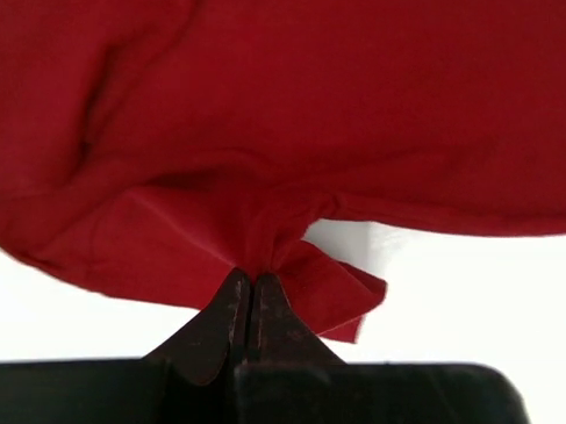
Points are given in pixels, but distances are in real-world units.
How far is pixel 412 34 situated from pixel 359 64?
29mm

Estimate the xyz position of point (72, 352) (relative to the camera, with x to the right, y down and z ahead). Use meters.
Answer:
(-0.158, 0.106, 0.334)

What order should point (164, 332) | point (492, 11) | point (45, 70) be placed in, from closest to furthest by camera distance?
point (492, 11)
point (45, 70)
point (164, 332)

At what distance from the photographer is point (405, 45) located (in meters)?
0.23

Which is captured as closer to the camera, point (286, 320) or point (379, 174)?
point (286, 320)

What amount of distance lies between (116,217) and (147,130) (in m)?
0.06

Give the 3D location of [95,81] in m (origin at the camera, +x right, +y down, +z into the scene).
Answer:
(-0.105, -0.073, 0.254)

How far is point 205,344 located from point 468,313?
9.52 inches

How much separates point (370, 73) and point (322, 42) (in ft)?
0.10

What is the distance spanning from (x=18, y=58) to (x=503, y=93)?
0.870 feet

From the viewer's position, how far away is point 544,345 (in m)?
0.28

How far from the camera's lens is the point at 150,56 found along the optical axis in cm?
25.1

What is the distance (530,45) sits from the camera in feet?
0.74

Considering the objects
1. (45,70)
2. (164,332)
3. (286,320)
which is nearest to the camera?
(286,320)

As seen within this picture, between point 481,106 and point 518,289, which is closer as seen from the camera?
point 481,106

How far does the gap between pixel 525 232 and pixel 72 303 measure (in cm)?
29.6

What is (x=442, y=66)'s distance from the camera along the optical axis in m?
0.23

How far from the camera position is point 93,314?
1.047ft

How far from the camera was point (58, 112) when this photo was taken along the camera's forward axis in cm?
25.6

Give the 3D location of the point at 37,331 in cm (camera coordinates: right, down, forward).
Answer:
(-18.3, 8.9, 33.2)

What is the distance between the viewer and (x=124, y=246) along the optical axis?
280mm

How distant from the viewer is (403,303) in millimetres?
287
